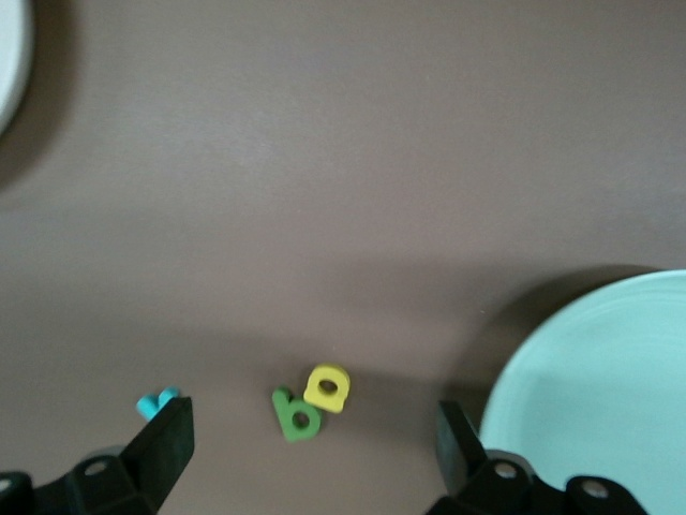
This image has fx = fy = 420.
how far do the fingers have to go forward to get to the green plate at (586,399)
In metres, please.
about 0.055 metres

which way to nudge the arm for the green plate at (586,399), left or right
right

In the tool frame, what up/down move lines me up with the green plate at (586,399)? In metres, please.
down by 0.023 metres

